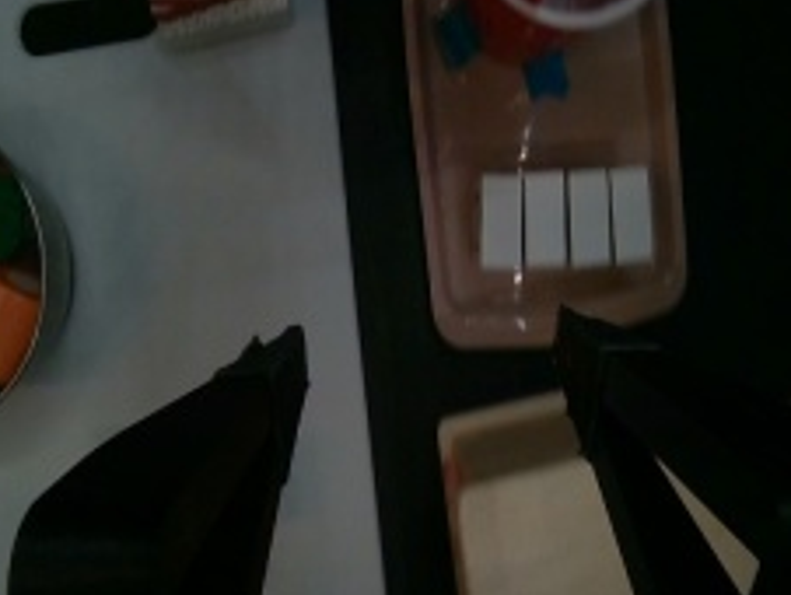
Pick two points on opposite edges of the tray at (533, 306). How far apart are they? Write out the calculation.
True span ≈ 16.6 cm
Opposite edges: (410, 99), (671, 77)
Span in pixels = √((671 - 410)² + (99 - 77)²) = 262 px
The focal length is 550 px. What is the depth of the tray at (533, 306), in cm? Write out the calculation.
Distance = focal length × true span / span in pixels = 550 × 16.6 / 262 = 34.8 cm
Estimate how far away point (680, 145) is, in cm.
34.7
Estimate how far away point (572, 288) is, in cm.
34.1
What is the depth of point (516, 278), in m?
0.340
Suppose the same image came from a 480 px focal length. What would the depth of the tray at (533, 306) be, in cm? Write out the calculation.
Distance = focal length × true span / span in pixels = 480 × 16.6 / 262 = 30.4 cm
